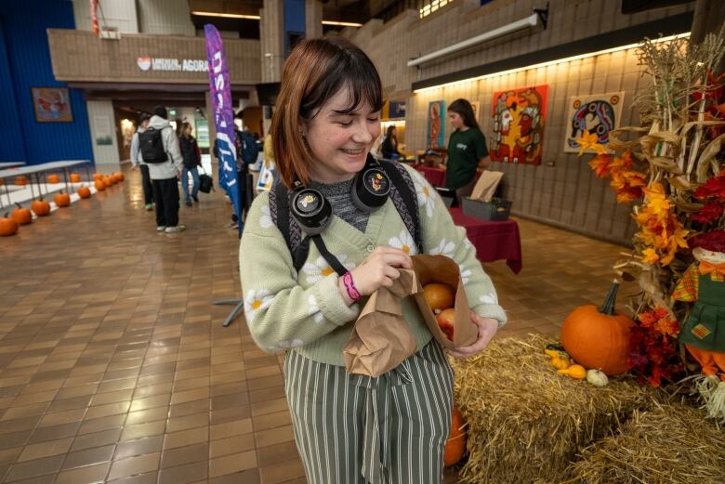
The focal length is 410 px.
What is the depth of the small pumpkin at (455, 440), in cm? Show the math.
Opposite edges: (457, 405), (451, 467)
Actual span ≈ 30.2 cm
Span in pixels = sqrt((457 - 451)^2 + (467 - 405)^2) = 62 px
Depth = focal length * actual span / span in pixels = 410 * 30.2 / 62 = 199.7 cm
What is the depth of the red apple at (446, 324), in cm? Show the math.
Opposite edges: (451, 307), (451, 340)
Actual span ≈ 8.7 cm
Span in pixels = 340 - 307 = 33 px
Depth = focal length * actual span / span in pixels = 410 * 8.7 / 33 = 108.1 cm
